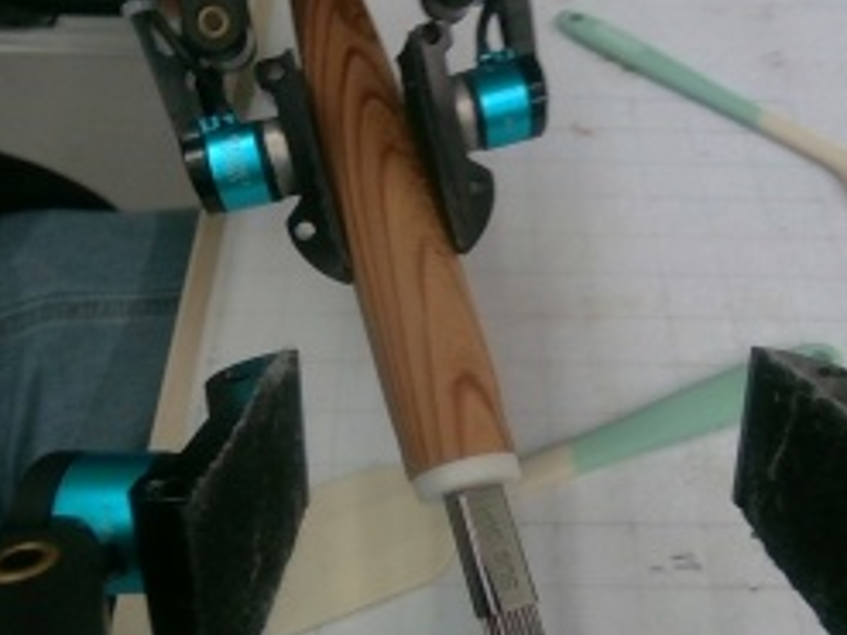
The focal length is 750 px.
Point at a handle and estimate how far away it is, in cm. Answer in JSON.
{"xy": [426, 341], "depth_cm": 12.4}
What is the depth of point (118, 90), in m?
1.29
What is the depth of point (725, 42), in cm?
35.5
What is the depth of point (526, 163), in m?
0.31
